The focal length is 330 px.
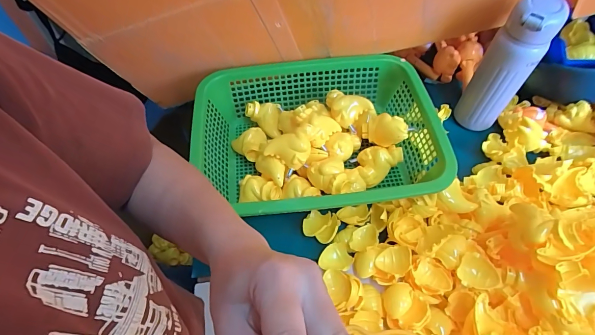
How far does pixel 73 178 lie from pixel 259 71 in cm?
36.5

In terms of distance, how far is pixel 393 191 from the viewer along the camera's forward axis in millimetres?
414

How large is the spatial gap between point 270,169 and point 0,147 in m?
0.322

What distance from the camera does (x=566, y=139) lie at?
527mm

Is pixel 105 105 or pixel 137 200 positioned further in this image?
pixel 137 200

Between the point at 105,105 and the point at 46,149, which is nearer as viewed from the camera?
the point at 46,149

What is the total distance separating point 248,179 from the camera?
476 millimetres

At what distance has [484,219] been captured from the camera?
1.383 feet

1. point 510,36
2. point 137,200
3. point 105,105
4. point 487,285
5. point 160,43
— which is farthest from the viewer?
point 160,43

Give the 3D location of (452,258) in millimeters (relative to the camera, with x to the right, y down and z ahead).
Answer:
(189, 111, 402)

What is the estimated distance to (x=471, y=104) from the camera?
0.536 metres

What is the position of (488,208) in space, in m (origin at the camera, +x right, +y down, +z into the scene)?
(0.244, 0.053, 0.422)

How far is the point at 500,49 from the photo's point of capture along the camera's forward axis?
45.5cm

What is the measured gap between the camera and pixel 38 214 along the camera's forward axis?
0.191 metres

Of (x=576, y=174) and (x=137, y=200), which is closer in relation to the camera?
(x=137, y=200)

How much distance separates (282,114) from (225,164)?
4.86 inches

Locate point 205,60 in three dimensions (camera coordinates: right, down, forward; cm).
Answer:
(-14.9, -17.3, 53.8)

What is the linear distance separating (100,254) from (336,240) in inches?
12.13

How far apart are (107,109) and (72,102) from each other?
34mm

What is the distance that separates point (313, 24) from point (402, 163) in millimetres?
257

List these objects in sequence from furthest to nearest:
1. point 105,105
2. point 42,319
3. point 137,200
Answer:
point 137,200
point 105,105
point 42,319

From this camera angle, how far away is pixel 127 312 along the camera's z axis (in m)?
0.223

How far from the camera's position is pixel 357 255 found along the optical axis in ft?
1.456
